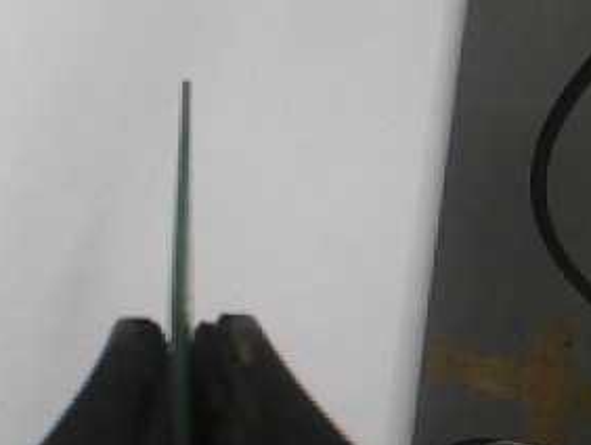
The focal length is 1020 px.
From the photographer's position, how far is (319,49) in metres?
0.338

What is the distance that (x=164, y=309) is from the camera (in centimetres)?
29.4

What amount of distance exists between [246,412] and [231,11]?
259 mm

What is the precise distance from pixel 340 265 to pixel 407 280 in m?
0.020

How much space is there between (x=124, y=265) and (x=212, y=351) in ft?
0.620

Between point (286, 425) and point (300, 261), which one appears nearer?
point (286, 425)

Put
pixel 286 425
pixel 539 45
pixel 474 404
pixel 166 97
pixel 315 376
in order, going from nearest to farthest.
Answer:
pixel 286 425, pixel 315 376, pixel 166 97, pixel 474 404, pixel 539 45

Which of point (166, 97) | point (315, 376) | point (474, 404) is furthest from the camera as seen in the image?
point (474, 404)

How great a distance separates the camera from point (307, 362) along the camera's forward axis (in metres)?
0.291

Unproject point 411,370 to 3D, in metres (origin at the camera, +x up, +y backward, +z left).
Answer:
(-0.041, -0.295, -0.032)

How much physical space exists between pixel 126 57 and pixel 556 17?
1.045 meters

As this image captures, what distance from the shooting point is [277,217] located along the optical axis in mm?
309

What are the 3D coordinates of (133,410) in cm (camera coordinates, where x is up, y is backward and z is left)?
(-1.8, -9.8, 1.6)

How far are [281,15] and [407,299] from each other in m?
0.106

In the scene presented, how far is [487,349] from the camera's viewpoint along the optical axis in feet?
3.590

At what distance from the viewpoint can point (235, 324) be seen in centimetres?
11.9

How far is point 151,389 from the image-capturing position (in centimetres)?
10.5

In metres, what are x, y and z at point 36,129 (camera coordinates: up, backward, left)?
(0.029, -0.313, 0.081)

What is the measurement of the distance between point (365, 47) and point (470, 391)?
0.781 meters

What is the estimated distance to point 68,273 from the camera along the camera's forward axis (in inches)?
11.56

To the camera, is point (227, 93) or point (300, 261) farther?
point (227, 93)

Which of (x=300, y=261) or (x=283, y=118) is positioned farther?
(x=283, y=118)

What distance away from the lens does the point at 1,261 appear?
0.960 feet
